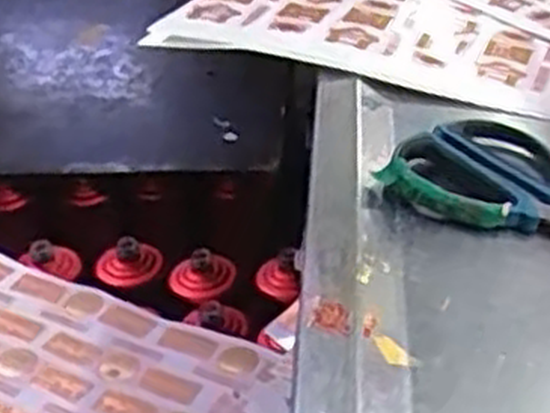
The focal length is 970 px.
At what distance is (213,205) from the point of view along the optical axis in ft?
4.073

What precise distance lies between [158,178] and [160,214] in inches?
1.82

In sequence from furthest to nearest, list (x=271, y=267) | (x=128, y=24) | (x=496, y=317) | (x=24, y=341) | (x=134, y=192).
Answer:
(x=128, y=24) → (x=134, y=192) → (x=271, y=267) → (x=24, y=341) → (x=496, y=317)

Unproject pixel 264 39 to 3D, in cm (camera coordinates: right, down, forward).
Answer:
(-0.6, -10.4, 61.4)

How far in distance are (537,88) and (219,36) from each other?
0.668 feet

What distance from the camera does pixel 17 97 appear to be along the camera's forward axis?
147.2cm

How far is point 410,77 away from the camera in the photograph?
0.596 meters

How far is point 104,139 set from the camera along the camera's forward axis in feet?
4.350

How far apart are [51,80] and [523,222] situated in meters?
1.134

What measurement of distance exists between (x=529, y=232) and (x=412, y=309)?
3.38 inches

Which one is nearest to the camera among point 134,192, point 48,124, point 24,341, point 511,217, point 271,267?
point 511,217

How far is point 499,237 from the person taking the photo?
459 millimetres

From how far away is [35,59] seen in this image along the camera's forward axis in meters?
1.522

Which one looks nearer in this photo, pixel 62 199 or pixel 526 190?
pixel 526 190

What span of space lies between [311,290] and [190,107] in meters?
0.979

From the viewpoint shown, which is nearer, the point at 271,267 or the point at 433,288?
the point at 433,288

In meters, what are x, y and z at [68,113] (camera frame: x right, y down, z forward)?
(-0.288, -0.130, 1.407)

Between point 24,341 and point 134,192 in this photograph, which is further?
point 134,192

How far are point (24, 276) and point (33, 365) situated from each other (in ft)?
0.472

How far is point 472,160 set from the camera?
49.5 centimetres

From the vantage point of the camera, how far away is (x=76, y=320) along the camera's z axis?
1030 mm

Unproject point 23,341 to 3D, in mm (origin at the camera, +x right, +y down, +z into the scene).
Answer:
(-249, 135, 1001)

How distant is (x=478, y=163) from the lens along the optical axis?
49.6 cm
